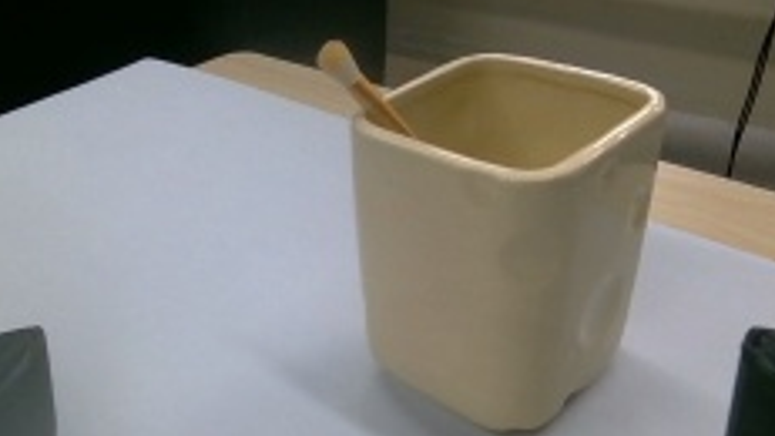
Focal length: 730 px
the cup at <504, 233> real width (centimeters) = 10.0
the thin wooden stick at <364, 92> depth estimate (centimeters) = 23.5
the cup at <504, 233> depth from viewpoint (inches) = 8.3
